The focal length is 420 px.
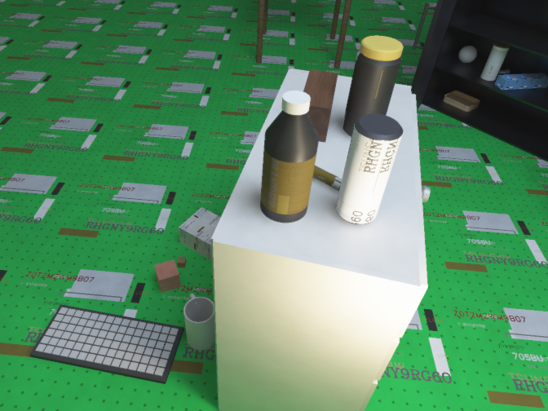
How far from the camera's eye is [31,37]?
2.134 meters

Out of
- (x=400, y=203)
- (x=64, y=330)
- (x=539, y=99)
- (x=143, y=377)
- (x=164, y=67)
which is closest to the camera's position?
(x=400, y=203)

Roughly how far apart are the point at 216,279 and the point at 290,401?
32.2 centimetres

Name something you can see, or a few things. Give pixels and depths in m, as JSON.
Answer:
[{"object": "jar", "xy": [373, 79], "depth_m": 0.621}, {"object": "cube", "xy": [167, 276], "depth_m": 1.011}, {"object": "can", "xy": [368, 167], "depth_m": 0.483}, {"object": "block", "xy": [320, 99], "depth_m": 0.661}]

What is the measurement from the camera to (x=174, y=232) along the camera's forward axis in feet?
3.901

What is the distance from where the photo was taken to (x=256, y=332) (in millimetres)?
617

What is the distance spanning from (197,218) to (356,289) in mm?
714

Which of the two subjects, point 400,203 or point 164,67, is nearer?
point 400,203

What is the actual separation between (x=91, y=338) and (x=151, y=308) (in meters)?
0.145

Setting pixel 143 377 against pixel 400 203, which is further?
pixel 143 377

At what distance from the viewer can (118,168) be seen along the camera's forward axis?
1.384 meters

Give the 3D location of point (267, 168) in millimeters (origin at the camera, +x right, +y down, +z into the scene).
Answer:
(-9, -44, 499)

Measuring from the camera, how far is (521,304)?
109.4 centimetres

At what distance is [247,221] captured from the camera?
0.537 meters

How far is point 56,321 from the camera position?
0.937 m

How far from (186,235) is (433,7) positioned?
99.7cm

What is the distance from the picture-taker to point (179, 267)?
1096 mm

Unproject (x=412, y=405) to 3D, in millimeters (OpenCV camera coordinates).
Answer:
(281, 409, 880)
